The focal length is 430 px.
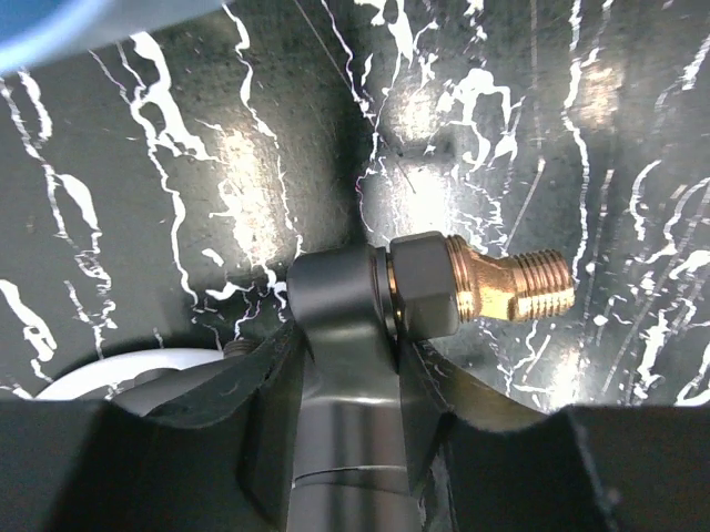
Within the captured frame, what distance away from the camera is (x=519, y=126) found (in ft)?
0.61

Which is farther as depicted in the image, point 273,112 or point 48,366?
point 48,366

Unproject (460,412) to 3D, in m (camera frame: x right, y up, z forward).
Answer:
(0.017, -0.023, 0.070)

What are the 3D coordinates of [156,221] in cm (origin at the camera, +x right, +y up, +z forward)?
(-9.4, 2.3, 20.4)

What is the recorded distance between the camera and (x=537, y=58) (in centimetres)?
17.5

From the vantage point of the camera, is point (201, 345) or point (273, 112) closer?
point (273, 112)

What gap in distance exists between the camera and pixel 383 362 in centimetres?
13.1

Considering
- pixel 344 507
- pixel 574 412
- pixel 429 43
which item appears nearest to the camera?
pixel 574 412

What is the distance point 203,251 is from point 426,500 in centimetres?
16.3

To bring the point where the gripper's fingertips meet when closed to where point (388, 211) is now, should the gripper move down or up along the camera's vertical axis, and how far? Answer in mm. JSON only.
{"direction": "up", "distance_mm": 47}

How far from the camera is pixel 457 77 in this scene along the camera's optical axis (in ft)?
0.58

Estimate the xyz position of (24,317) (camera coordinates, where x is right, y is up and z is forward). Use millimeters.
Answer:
(-176, -25, 227)

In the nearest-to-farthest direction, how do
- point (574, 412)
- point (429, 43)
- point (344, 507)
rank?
point (574, 412)
point (344, 507)
point (429, 43)

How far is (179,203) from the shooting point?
0.20 metres

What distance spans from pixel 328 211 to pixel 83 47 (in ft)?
0.39

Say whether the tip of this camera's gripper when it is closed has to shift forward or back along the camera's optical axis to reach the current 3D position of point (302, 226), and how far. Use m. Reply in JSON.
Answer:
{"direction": "forward", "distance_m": 0.058}

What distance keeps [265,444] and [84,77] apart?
0.563ft

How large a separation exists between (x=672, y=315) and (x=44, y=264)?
1.094ft

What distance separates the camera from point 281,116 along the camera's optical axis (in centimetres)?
18.3

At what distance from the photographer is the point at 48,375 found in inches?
9.69

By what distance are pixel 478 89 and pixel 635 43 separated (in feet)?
0.21

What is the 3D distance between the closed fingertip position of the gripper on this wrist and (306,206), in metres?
0.07

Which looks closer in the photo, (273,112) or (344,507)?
(344,507)

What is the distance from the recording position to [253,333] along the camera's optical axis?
236 millimetres

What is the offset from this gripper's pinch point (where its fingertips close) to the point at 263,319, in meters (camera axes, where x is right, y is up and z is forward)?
(-0.048, -0.007, 0.083)

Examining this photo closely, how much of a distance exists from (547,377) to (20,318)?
29.7 centimetres

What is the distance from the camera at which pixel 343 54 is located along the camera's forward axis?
0.17 m
